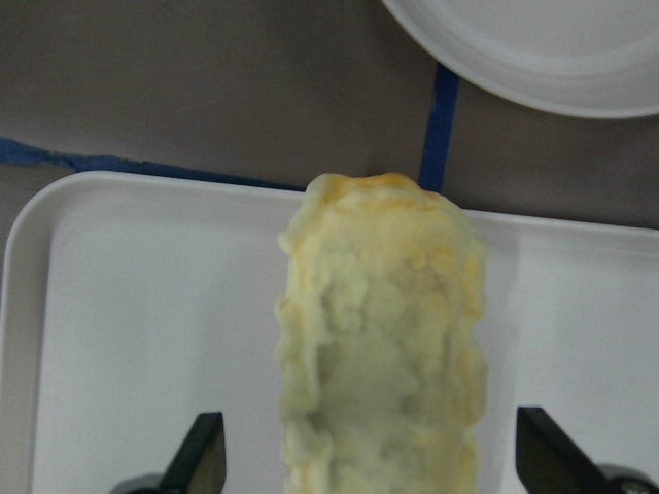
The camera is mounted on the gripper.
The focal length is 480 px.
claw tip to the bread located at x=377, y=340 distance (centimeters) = 3.2
